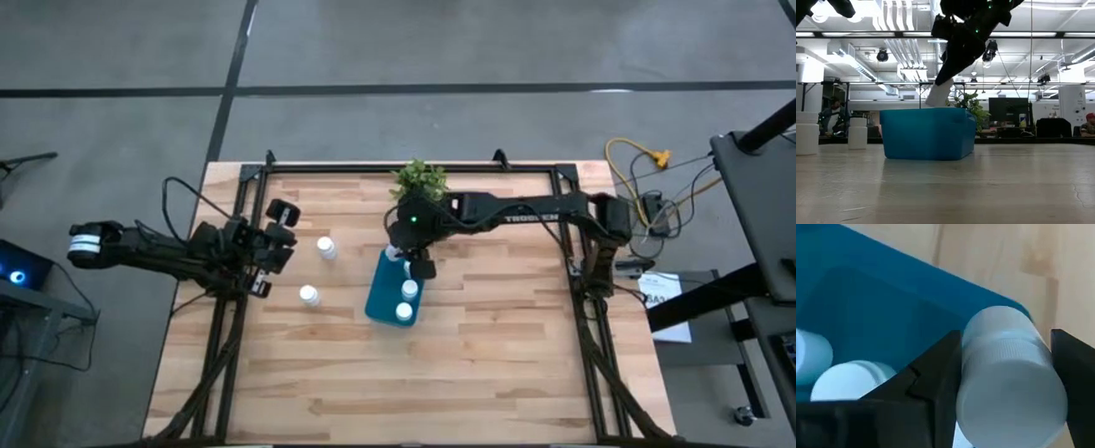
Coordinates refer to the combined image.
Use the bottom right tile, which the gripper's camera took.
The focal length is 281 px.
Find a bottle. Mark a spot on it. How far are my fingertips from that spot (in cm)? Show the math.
Where the fingertips would meet: pixel (1012, 344), depth ≈ 10.9 cm
Bottle: pixel (1009, 385), depth ≈ 8.2 cm
Forward = object depth - fingertip depth = 8.2 - 10.9 = -2.7 cm
Right of the fingertips ≈ -0.4 cm
Down from the fingertips ≈ 0.7 cm
Straight-line distance = √(forward² + right² + down²) = √((-2.7)² + (-0.4)² + 0.7²) = 2.8 cm
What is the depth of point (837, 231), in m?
0.238
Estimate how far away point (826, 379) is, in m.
0.150
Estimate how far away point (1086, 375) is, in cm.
7.5
